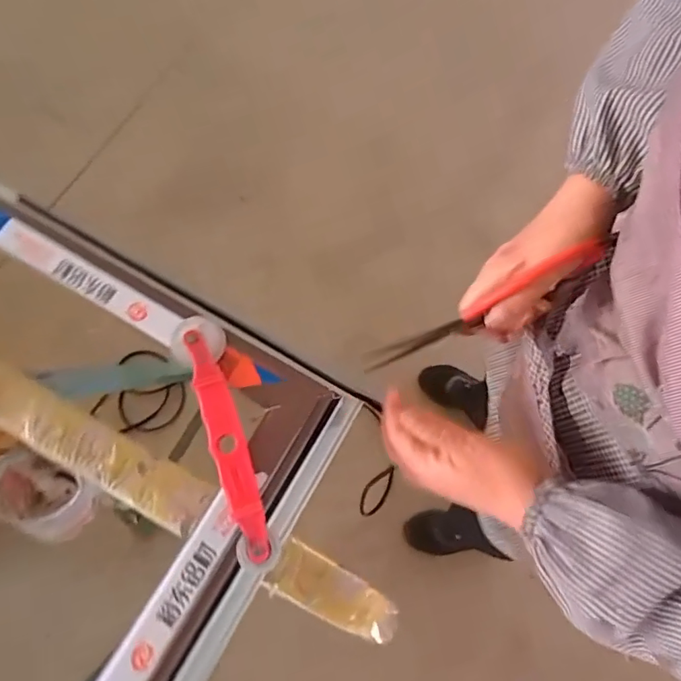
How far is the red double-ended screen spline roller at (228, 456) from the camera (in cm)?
38.6
